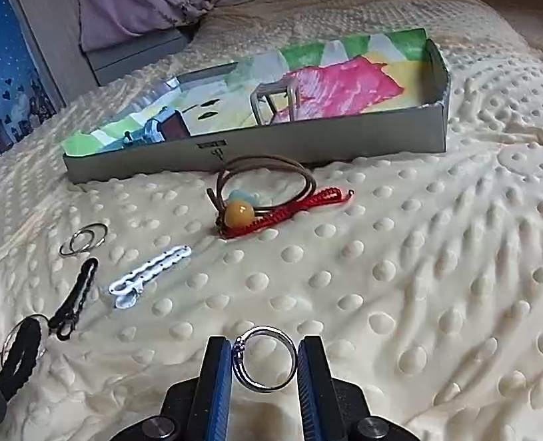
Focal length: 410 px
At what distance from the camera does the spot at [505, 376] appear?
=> 0.125 m
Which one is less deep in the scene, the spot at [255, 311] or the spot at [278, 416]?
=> the spot at [278, 416]
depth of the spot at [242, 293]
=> 0.191 m
